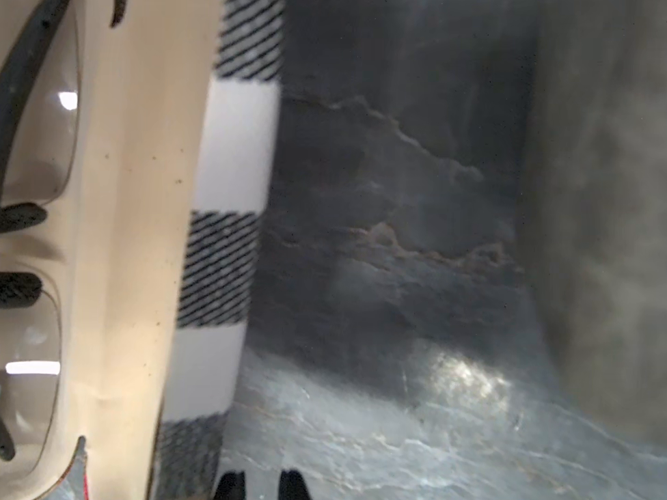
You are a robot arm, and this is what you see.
- Less than 20 centimetres from the camera: is that where the point at (270, 496) is?
= Yes.
- how far away is the point at (2, 95) from the point at (223, 391)
In centimeters, please. Just the number.
= 6.9
- Distance of the point at (223, 365) from the lens, in centimeters? Just the number.
= 6.3
- What's the distance from my viewpoint to the point at (2, 95), in centimeters? Just the number.
= 7.9
- Is the point at (253, 449) at a shallower depth than the point at (223, 391)?
= No.
